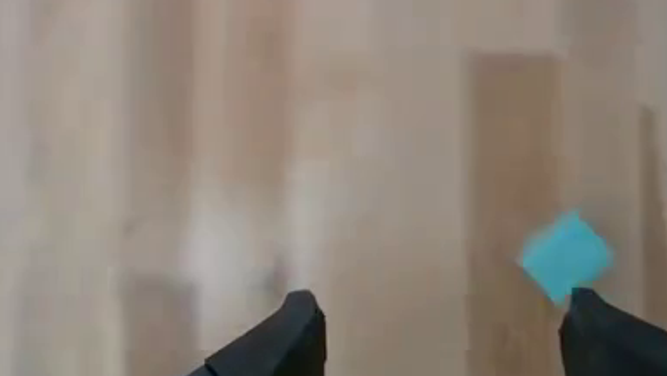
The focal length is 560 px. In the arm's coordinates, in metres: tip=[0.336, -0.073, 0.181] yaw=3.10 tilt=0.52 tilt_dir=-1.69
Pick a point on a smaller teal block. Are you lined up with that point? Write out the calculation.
Smaller teal block: at (563, 259)
Where the gripper would land: (396, 322)
Gap right in the image ≈ 0.081 m
Gap up in the image ≈ 0.030 m
Image right, in the arm's axes = (cos(yaw), sin(yaw)) = (cos(3.10), sin(3.10)) = (-0.999, 0.042)
Image up, in the arm's axes = (-sin(yaw), cos(yaw)) = (-0.042, -0.999)
Move = gap right × image right + gap up × image up = 0.081 × (-0.999, 0.042) + 0.030 × (-0.042, -0.999) = (-0.082, -0.027) m
Target = tip + move = (0.336, -0.073) + (-0.082, -0.027) = (0.254, -0.100) m
Length of the move = √((-0.082)² + (-0.027)²) = 0.086 m
Lined up (within 0.02 m)? 0.086 ≥ 0.02, so no
